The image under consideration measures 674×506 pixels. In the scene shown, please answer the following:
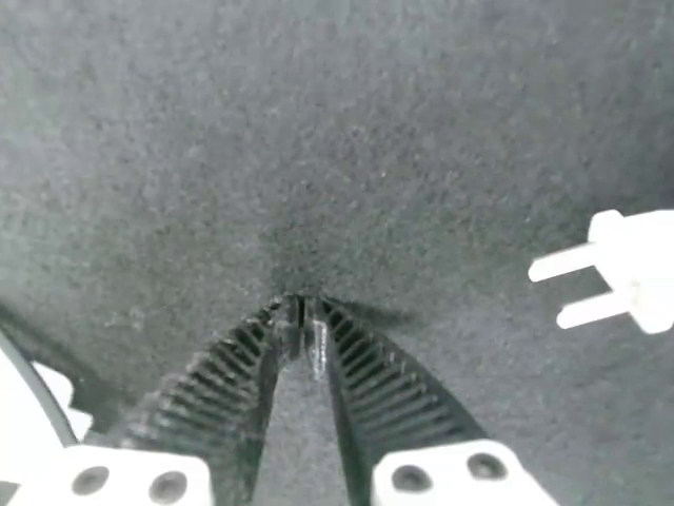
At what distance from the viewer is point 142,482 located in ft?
0.222

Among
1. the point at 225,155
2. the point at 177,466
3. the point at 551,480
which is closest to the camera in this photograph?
the point at 177,466

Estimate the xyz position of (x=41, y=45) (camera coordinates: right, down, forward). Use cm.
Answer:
(-5.6, -3.9, 9.3)

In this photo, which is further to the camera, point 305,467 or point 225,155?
point 305,467

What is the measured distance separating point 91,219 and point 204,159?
0.031 meters

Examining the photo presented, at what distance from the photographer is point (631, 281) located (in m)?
0.090

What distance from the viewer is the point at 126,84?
9.5cm

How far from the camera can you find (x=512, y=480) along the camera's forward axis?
2.83 inches

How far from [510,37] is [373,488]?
8.1cm

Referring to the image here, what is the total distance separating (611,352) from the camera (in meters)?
0.116

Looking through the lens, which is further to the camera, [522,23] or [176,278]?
[176,278]

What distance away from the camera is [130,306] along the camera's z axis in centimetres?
11.8

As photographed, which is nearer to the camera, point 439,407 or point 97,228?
point 439,407

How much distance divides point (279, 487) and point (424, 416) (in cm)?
7.7

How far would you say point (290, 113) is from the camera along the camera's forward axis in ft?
0.313

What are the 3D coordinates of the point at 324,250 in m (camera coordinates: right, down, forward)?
(-0.001, 0.001, 0.108)

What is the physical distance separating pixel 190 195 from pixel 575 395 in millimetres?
106

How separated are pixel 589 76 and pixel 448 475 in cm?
7.5

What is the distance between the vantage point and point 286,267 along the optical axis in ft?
0.362

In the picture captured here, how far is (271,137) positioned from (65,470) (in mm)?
67

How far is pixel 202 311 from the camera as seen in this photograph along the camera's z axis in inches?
4.61

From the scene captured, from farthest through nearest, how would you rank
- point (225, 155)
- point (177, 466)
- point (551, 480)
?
point (551, 480) → point (225, 155) → point (177, 466)

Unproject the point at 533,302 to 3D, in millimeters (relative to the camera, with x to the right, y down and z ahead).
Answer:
(47, 13, 111)
